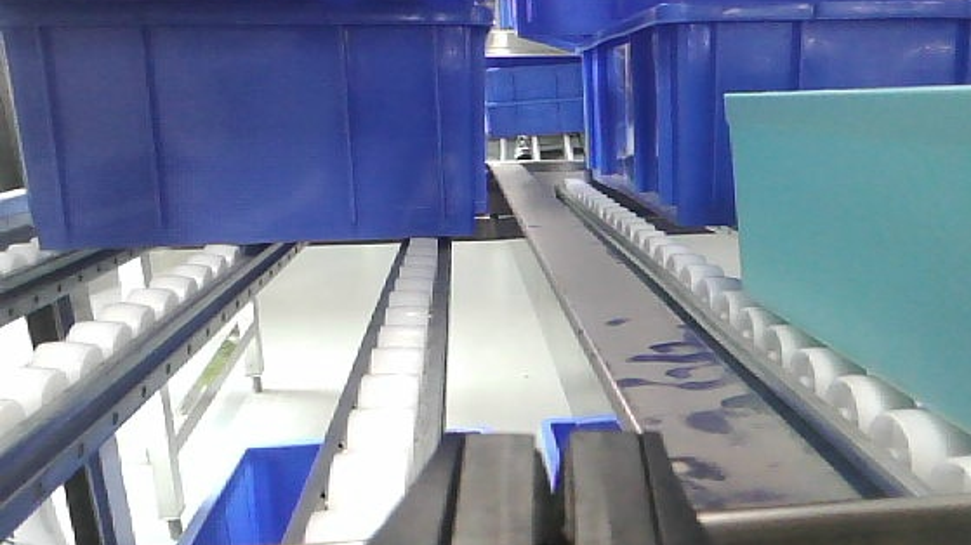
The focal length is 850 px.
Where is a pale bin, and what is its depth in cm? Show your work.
Location: (940, 262)
Endpoints: (918, 89), (918, 400)
Apparent size = 400 − 89 = 311 px
Actual size ≈ 10.6 cm
Distance = focal length × actual size / apparent size = 850 × 10.6 / 311 = 29.0 cm
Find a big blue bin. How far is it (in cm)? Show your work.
Location: (244, 125)
Endpoints: (244, 3), (247, 242)
Apparent size = √((247 − 244)² + (242 − 3)²) = 239 px
Actual size ≈ 17.0 cm
Distance = focal length × actual size / apparent size = 850 × 17.0 / 239 = 60.5 cm
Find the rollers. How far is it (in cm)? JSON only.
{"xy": [391, 386], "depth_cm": 36.4}
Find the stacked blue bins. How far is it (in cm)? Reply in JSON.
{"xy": [817, 72], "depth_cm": 64.7}
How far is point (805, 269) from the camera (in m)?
0.387
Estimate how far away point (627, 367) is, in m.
0.349
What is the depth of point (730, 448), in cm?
26.7
